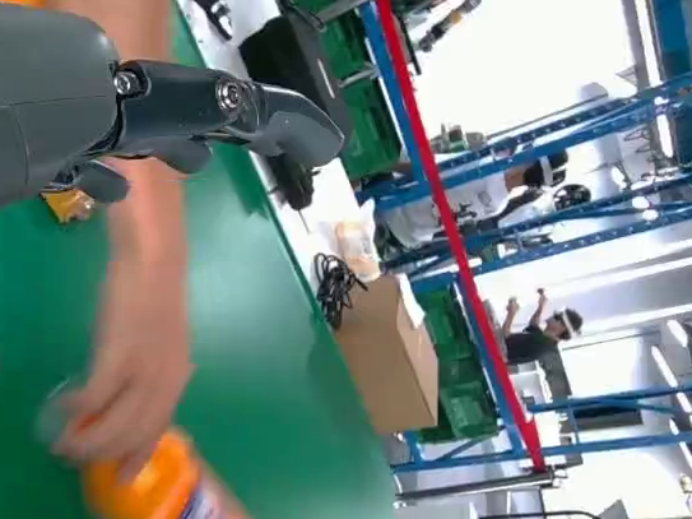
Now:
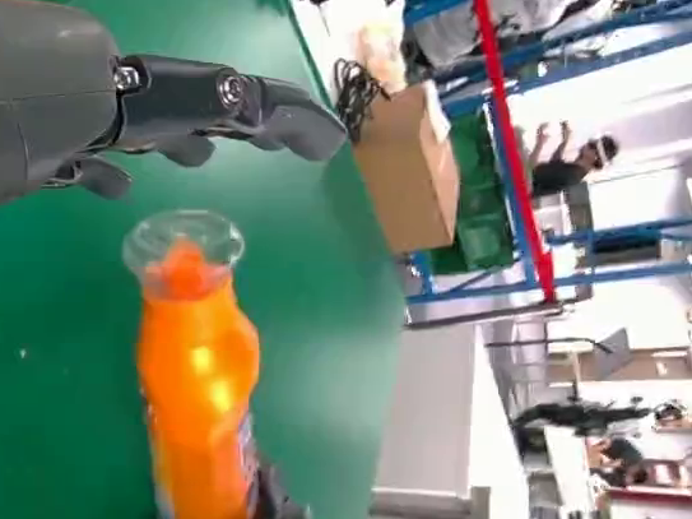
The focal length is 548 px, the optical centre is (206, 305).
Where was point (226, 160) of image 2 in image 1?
[217, 351]
